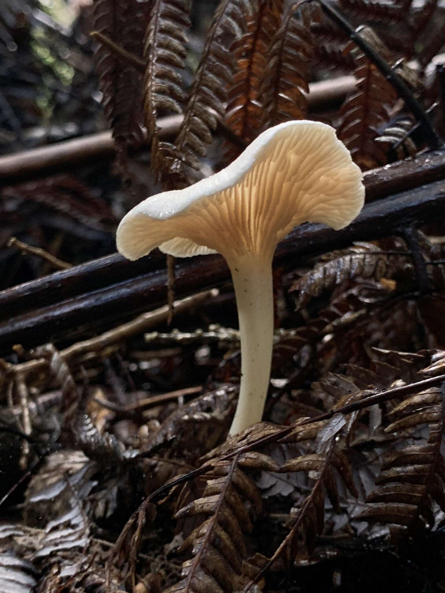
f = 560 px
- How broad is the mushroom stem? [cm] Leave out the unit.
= 0.6
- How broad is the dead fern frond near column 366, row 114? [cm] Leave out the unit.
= 1.2
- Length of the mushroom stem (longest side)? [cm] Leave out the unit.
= 3.3
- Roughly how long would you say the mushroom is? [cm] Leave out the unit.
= 6.0
